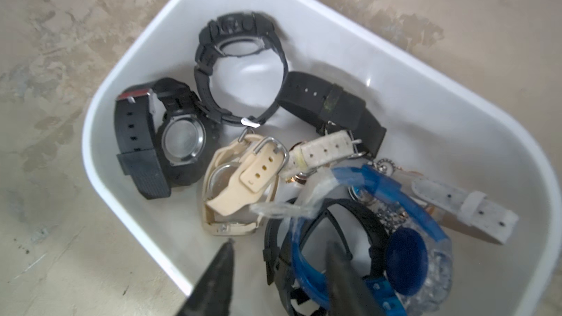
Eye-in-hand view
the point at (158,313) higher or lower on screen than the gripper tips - Lower.
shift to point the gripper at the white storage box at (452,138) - Right by 109 millimeters, up by 15 millimeters.
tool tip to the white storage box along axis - 69 millimeters.
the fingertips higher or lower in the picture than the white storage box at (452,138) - Lower.
